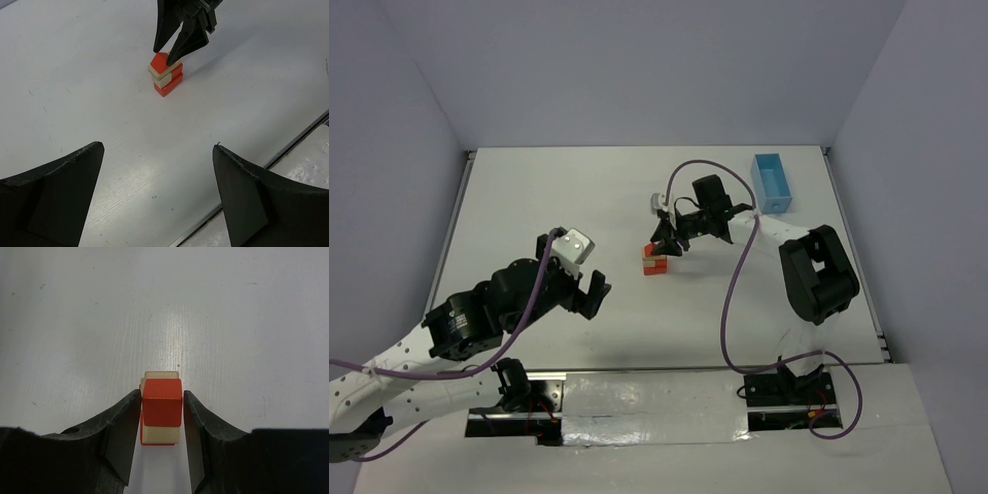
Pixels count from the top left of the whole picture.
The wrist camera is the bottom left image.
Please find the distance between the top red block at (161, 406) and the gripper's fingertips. I'd put it at 0.9 centimetres.
